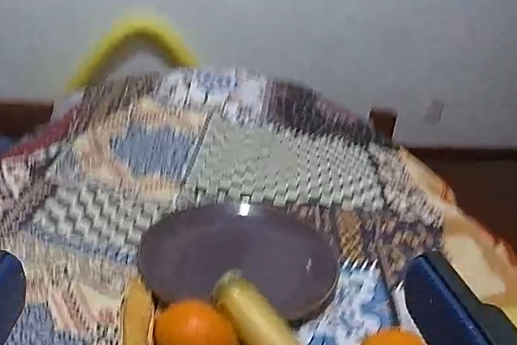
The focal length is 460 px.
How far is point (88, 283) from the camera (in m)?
0.379
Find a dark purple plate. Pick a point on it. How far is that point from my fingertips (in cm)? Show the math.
Where the fingertips would meet: pixel (215, 244), depth ≈ 13.1 cm
Dark purple plate: pixel (191, 247), depth ≈ 45.1 cm
Ahead = object depth − fingertip depth = 45.1 − 13.1 = 32.0 cm
Right of the fingertips ≈ -2.4 cm
Down from the fingertips ≈ 9.0 cm
Straight-line distance = √(ahead² + right² + down²) = √(32.0² + (-2.4)² + 9.0²) = 33.3 cm
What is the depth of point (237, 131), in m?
0.718
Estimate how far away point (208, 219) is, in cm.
49.0
